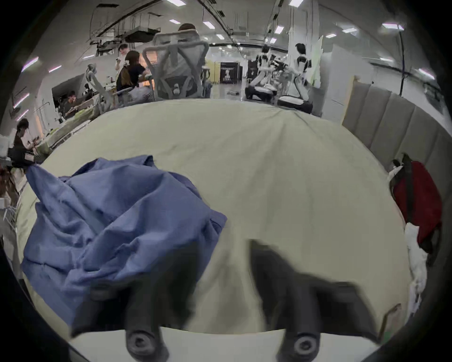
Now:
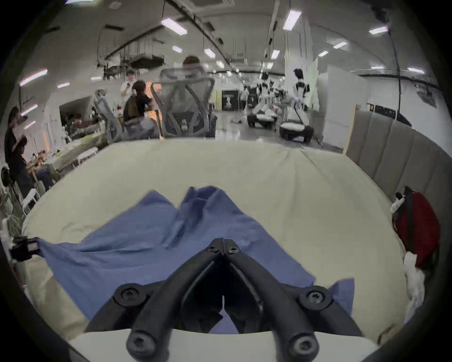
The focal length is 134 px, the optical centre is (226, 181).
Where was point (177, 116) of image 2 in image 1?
[170, 80]
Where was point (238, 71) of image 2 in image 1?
[239, 44]
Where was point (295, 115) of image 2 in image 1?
[294, 90]
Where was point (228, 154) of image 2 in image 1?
[216, 108]
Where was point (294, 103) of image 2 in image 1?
[294, 77]
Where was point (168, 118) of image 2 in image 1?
[160, 84]
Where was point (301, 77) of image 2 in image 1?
[303, 52]
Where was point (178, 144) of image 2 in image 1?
[167, 104]
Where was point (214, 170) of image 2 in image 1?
[198, 118]
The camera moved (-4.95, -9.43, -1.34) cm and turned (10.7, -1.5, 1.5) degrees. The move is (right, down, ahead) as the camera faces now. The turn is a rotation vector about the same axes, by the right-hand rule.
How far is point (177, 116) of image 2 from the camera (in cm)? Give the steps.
In image 1: (170, 80)
Lens distortion: too large to triangulate
Depth by eye ≈ 101.1 cm
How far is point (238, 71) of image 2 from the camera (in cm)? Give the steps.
In image 1: (239, 44)
Lens distortion: too large to triangulate
Depth by eye ≈ 567.3 cm
